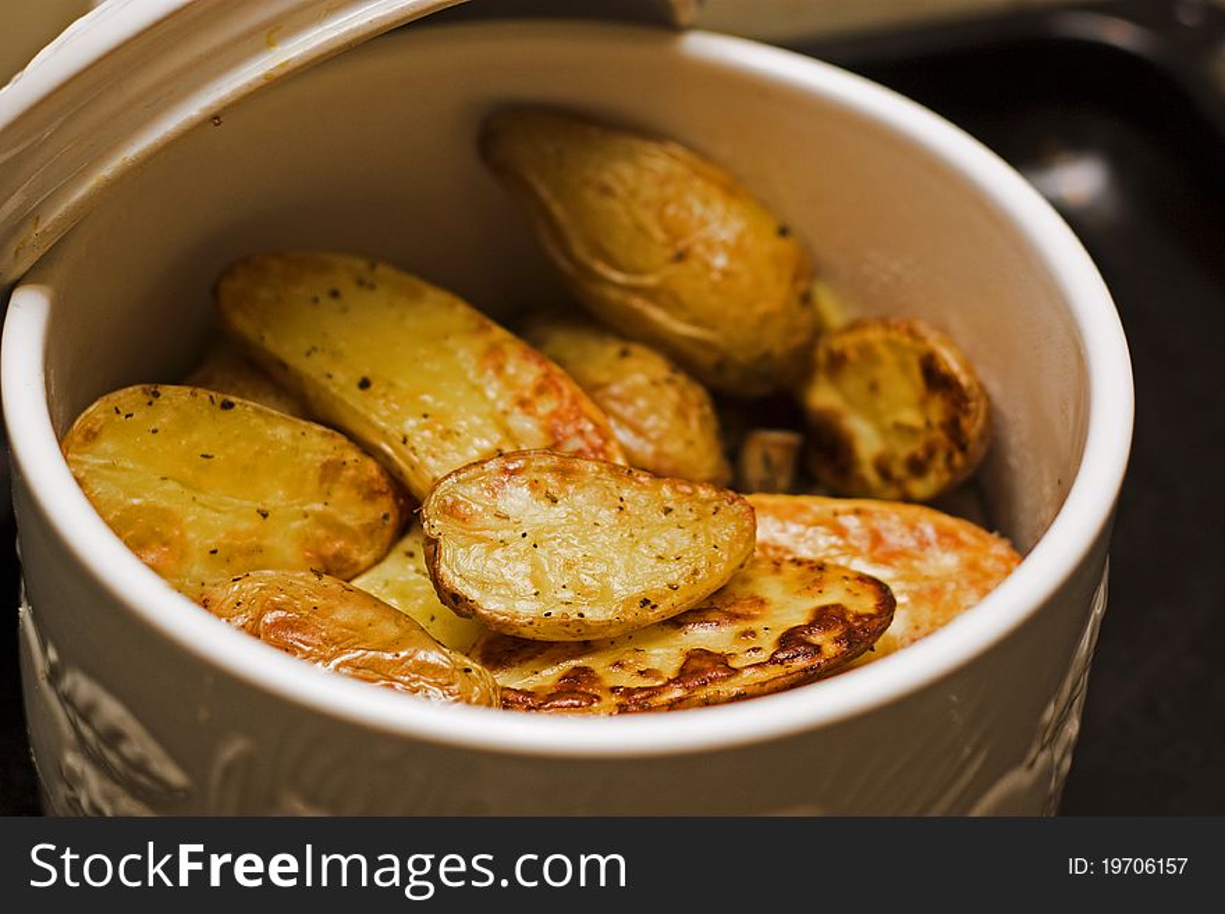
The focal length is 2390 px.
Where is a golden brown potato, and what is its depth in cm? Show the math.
Pixel: (703, 644)
Endpoints: (503, 690), (891, 603)
Size in the image = √((891 − 503)² + (690 − 603)²) = 398 px
Physical size ≈ 6.2 cm
Distance from the camera = focal length × physical size / size in the image = 2390 × 6.2 / 398 = 37.2 cm
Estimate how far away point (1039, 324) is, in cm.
42.7
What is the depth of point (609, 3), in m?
0.456
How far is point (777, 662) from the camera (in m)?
0.365
